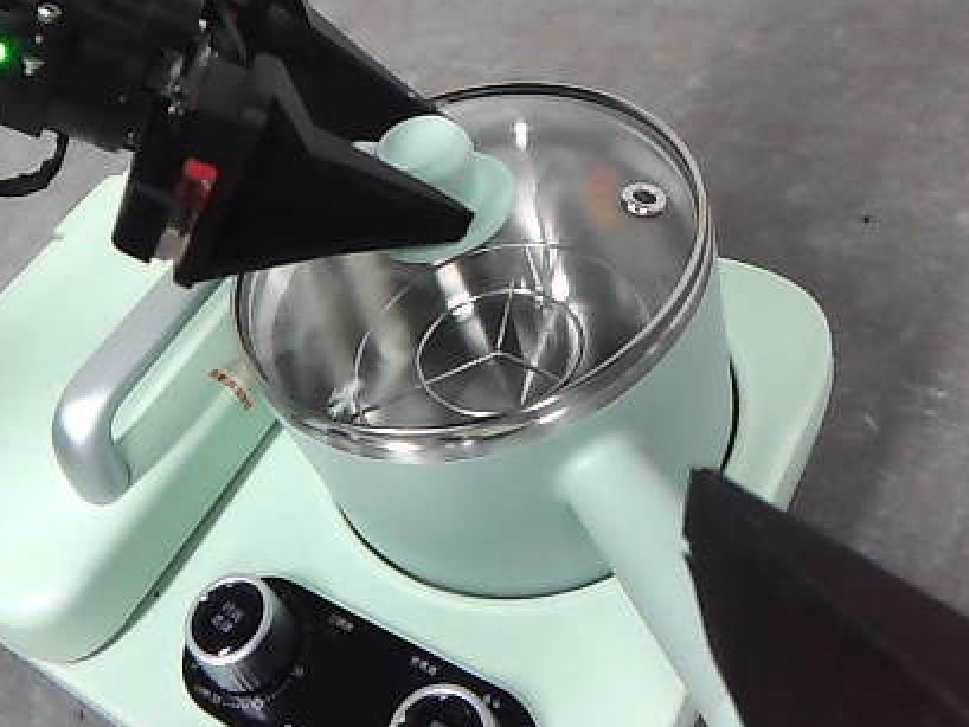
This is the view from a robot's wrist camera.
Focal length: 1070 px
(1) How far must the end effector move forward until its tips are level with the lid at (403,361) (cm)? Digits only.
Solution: 22
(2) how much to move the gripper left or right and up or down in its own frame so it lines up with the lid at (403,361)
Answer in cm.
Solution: right by 2; down by 9
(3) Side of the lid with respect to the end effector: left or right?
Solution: right
